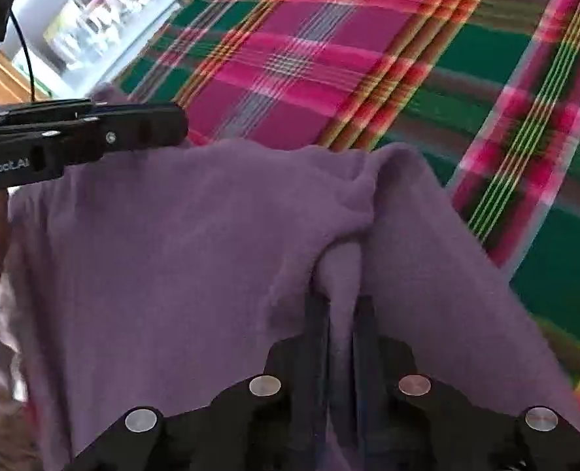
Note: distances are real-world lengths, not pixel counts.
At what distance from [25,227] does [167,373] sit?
0.670 feet

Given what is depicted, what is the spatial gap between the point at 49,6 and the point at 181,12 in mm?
1062

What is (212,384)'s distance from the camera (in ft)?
0.453

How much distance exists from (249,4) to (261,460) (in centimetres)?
31.3

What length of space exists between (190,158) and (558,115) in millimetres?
158

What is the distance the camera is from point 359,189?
0.136 m

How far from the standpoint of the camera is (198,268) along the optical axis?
157mm

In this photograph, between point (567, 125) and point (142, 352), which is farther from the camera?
point (142, 352)

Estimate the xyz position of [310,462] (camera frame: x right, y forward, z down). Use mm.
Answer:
(3, 70, 44)

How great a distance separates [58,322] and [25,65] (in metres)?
1.046

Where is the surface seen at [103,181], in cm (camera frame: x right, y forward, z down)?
(-10.8, 21.4, -2.9)

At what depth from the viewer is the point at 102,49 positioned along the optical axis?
834mm

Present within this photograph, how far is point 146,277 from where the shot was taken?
0.177 m

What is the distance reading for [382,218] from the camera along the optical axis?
132 mm

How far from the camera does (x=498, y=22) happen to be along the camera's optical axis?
0.509ft

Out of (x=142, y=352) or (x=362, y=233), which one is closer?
(x=362, y=233)

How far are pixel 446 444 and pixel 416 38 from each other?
0.182m

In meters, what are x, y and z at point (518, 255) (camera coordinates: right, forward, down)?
(0.073, 0.116, 0.008)

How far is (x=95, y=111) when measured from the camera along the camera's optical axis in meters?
0.188

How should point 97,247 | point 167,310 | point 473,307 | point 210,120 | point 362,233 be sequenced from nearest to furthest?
point 473,307 < point 362,233 < point 167,310 < point 97,247 < point 210,120

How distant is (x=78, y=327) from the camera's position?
0.201 m

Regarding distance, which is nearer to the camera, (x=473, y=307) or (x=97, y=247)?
(x=473, y=307)

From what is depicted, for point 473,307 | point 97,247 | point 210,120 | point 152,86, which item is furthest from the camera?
point 152,86
